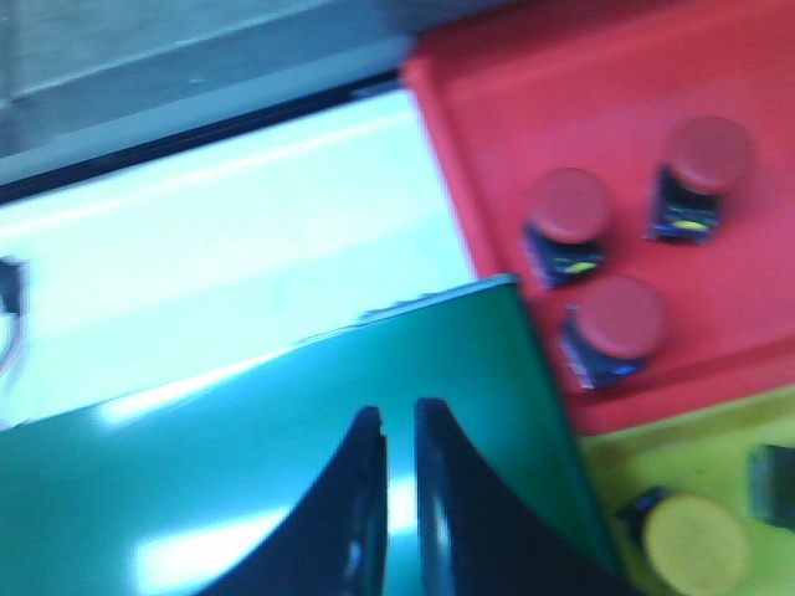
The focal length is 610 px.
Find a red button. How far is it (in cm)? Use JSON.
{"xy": [569, 211], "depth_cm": 28.4}
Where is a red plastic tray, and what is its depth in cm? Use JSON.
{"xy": [531, 90], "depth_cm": 39.5}
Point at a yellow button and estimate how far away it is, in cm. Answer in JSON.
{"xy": [697, 546], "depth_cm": 23.6}
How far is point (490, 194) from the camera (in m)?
0.376
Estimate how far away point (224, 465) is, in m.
0.277
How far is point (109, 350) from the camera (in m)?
0.382
